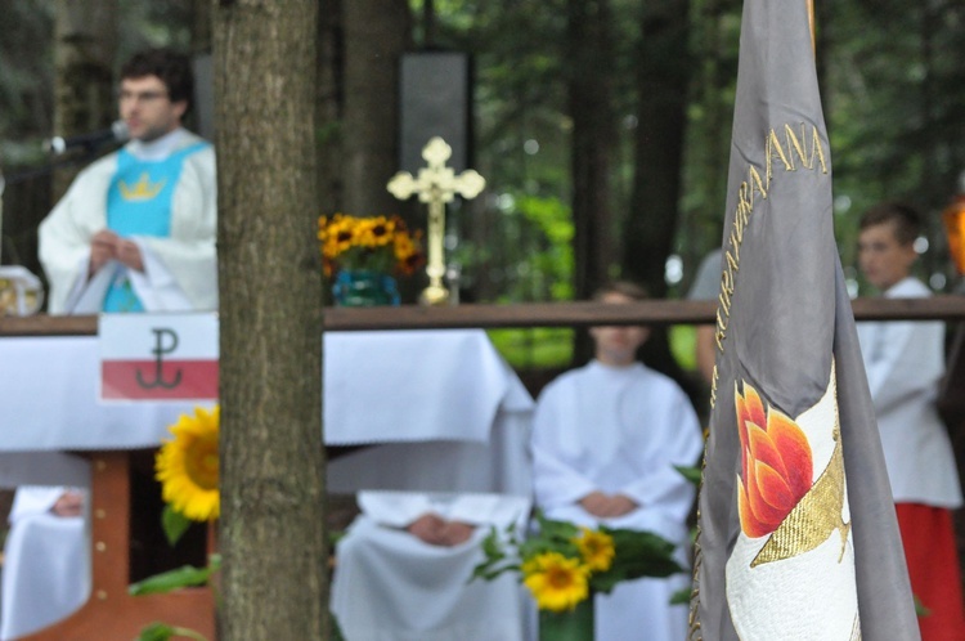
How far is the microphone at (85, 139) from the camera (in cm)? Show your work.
Edges: (43, 149), (127, 127)
Physical size parallel to the image plane ≈ 26.1 cm
Size in the image = sqrt((127 - 43)^2 + (149 - 127)^2) = 87 px
Focal length ≈ 3090 px
Distance = focal length * physical size / size in the image = 3090 * 26.1 / 87 = 927.0 cm
